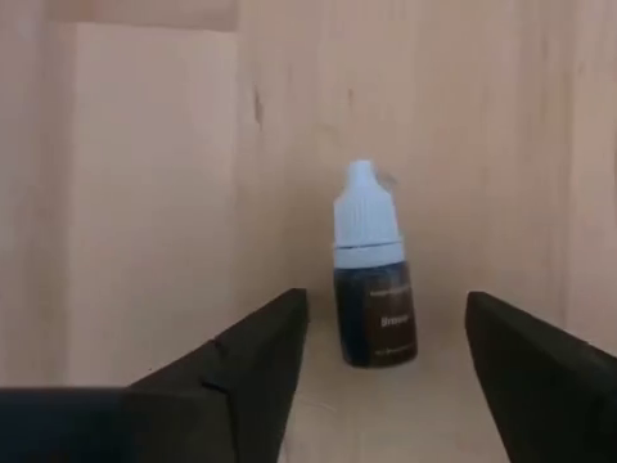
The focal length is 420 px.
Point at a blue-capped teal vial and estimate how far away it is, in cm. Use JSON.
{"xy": [373, 284], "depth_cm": 9.4}
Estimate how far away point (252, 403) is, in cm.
6.9
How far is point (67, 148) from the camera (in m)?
0.104
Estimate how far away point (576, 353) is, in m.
0.070
